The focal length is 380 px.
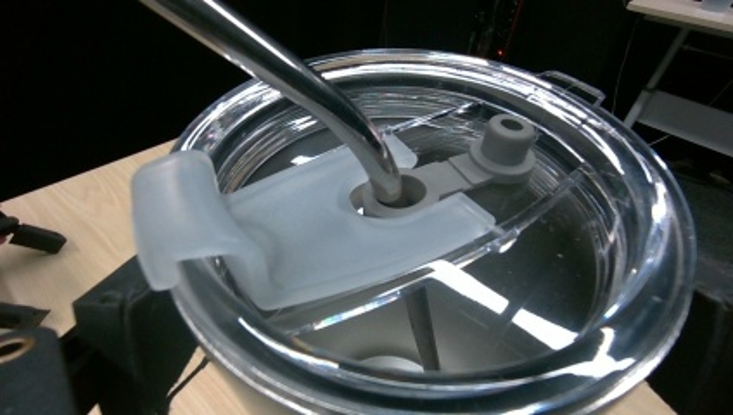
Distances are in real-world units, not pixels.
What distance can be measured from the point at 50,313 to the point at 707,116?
192.7 cm

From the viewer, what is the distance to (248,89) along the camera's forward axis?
109 mm

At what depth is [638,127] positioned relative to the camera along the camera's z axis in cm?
160.7

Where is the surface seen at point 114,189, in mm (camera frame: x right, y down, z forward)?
(-324, -23, 483)

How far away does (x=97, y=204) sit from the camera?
0.46 metres

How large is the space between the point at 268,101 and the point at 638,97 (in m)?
1.82

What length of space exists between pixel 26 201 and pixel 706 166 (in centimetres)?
232.8

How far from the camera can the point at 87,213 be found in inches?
17.67

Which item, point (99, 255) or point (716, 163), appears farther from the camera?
point (716, 163)

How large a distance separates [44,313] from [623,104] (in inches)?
74.83

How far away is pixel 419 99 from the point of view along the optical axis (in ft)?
0.44

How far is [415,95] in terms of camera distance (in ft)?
0.44

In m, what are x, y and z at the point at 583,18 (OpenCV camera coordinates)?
(0.823, -0.715, 1.410)

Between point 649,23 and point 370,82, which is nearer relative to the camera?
point 370,82

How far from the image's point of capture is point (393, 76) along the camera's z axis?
13.3 cm

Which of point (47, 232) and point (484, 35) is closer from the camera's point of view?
point (47, 232)

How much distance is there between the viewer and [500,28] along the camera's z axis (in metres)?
1.60

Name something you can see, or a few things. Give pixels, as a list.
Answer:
- clear lid (433, 227)
